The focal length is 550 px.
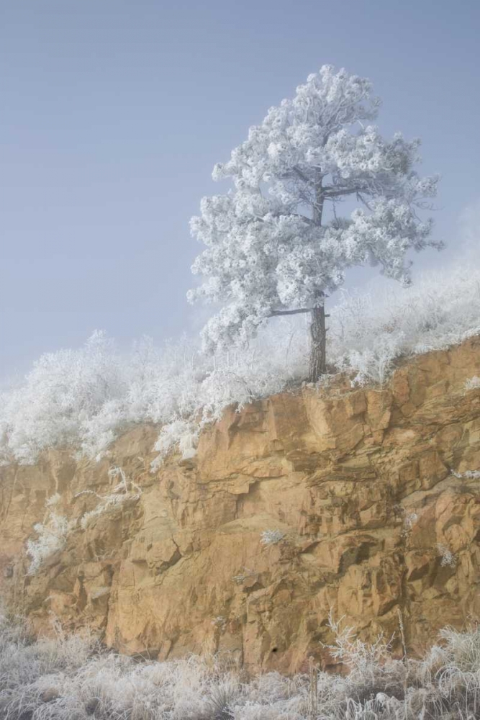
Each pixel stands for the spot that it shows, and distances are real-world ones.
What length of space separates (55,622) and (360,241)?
9105 mm

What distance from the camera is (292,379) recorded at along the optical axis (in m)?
11.1

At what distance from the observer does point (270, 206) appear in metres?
10.7

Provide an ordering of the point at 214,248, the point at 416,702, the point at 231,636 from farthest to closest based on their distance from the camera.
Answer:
the point at 214,248 > the point at 231,636 > the point at 416,702

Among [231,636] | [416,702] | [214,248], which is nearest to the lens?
[416,702]

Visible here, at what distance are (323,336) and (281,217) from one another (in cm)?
244

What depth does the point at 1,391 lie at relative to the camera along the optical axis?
1578 cm

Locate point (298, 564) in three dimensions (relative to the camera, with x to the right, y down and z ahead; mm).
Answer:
(962, 3367, 9078)

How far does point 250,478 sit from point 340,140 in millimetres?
6466

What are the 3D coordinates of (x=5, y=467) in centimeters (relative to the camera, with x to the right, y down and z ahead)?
(-543, 249, 1273)

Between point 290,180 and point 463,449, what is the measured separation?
6133 millimetres

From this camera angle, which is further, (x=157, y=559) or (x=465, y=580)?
(x=157, y=559)

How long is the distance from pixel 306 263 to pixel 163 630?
696cm

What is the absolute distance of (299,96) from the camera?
1072 centimetres

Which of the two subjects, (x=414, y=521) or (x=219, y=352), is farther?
(x=219, y=352)

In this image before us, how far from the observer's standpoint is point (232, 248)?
1068 cm

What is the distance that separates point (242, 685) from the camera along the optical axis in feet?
27.9

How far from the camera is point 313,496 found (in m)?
9.20

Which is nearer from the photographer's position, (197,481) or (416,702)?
(416,702)

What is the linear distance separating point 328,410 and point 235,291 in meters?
2.91

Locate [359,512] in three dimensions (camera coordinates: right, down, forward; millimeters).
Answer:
(1946, 2480, 8961)

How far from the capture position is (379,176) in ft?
35.7

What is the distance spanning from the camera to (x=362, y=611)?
8500 mm
